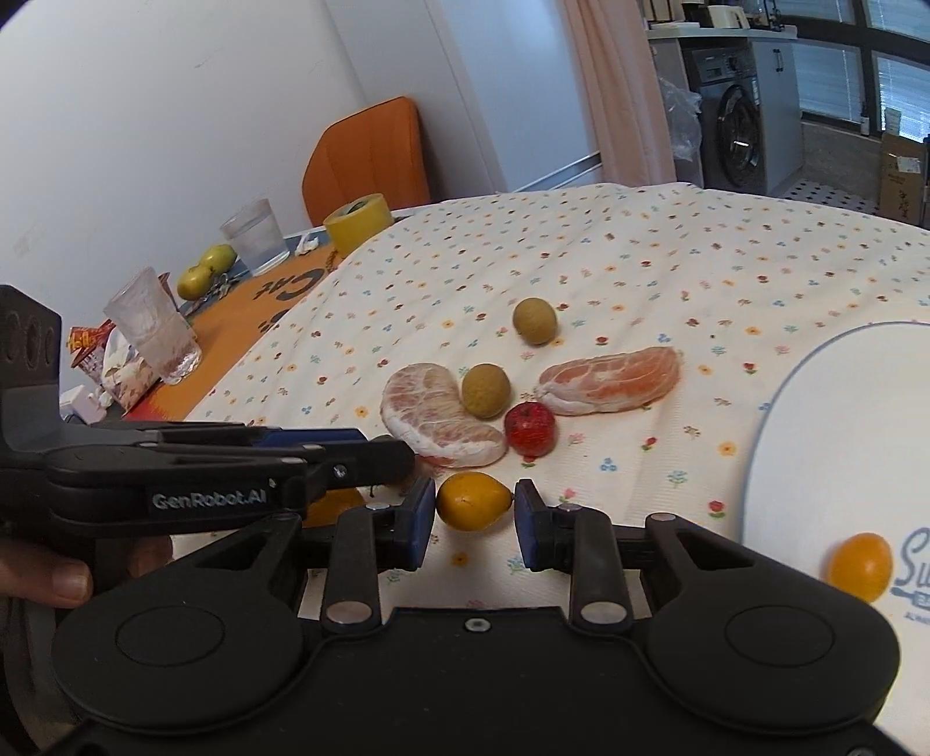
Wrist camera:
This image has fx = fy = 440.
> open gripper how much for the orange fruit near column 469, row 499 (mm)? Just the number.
22
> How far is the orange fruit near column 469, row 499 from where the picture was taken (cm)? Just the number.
13.7
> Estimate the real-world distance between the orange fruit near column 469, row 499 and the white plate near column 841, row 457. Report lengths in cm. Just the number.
14.5
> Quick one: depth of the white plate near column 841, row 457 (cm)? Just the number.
12.3
